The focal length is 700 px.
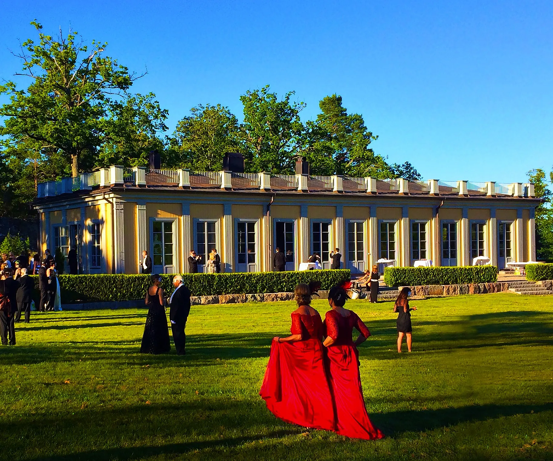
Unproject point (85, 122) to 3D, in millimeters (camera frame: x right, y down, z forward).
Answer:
(-11407, -6460, 41812)

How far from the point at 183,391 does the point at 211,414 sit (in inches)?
53.3

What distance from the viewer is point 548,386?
9.85m

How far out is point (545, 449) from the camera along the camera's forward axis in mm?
6863

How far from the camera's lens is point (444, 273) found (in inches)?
1252

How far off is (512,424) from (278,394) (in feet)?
8.66

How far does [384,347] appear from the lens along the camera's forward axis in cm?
1403

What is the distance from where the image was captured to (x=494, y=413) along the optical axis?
8.34 metres

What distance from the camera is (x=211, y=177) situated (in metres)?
33.8

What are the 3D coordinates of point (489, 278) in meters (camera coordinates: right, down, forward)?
(9.91, 2.22, 32.50)

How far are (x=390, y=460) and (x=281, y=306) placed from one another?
17575 millimetres

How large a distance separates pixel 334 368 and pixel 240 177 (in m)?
28.5

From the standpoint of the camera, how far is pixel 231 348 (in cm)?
1360

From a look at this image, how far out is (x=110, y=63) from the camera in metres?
44.2

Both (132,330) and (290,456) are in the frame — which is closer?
(290,456)

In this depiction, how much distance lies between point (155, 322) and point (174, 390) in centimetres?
314

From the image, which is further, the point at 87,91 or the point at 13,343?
the point at 87,91

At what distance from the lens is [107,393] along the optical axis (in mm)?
9320

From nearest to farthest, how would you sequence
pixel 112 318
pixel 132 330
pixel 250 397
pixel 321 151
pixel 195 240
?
pixel 250 397 → pixel 132 330 → pixel 112 318 → pixel 195 240 → pixel 321 151

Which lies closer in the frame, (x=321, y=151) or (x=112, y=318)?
(x=112, y=318)

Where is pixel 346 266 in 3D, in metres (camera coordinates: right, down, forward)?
(3.63, 1.86, 36.22)

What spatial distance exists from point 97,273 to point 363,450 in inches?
1022

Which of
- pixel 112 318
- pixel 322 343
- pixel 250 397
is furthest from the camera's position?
pixel 112 318
